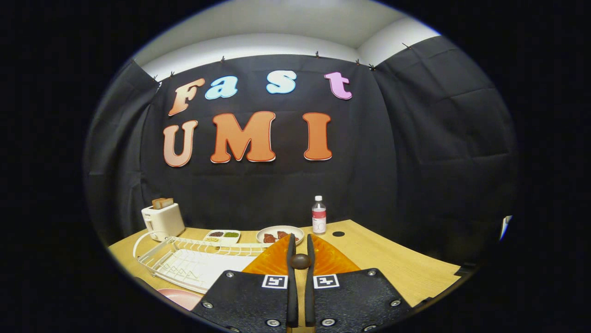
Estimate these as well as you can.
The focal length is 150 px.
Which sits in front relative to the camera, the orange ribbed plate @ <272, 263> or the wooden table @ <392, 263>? The orange ribbed plate.
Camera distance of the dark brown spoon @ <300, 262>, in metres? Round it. 0.09 metres.
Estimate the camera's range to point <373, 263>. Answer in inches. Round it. 13 inches.
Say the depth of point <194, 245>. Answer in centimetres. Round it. 42 centimetres.
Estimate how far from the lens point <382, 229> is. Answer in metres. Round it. 0.85 metres.
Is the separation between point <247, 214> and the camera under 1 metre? Yep.
